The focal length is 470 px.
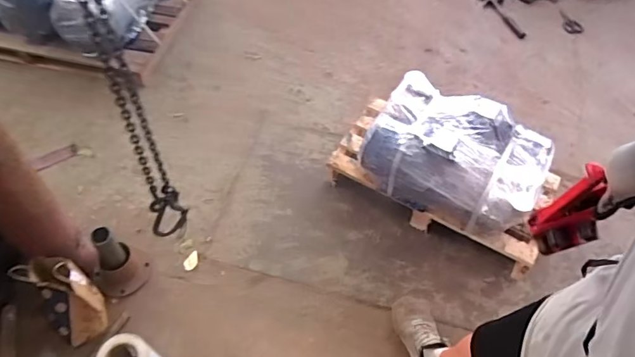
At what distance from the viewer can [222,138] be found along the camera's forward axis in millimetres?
1977

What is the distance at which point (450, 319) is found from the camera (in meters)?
1.501

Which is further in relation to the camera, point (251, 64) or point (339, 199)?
point (251, 64)

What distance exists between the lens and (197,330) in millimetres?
1454

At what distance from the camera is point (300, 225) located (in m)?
1.694

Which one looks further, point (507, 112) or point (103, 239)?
point (507, 112)

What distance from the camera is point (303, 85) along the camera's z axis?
220.8cm

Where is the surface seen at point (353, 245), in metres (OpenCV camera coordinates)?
(0.126, 0.235, 1.661)

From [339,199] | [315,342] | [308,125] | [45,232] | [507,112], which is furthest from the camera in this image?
[308,125]

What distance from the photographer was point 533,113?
6.924 feet

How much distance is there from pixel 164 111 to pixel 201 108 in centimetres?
16.0

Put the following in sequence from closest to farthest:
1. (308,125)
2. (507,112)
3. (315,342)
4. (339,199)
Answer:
1. (315,342)
2. (507,112)
3. (339,199)
4. (308,125)

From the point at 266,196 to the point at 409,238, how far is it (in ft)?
1.792

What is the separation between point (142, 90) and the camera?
2.135 m

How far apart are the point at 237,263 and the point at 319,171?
20.48 inches

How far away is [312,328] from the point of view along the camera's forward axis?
1.469 meters

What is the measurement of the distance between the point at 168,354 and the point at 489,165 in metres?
1.134

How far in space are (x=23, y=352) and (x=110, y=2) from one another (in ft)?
4.786

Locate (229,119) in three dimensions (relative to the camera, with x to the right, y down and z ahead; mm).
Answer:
(-384, -259, 2066)

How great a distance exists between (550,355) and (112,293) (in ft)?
4.355

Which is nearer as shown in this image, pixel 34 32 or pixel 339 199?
pixel 339 199

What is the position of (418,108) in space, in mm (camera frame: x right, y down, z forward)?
(348, -241, 1625)

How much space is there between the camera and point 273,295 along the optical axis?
5.035 ft
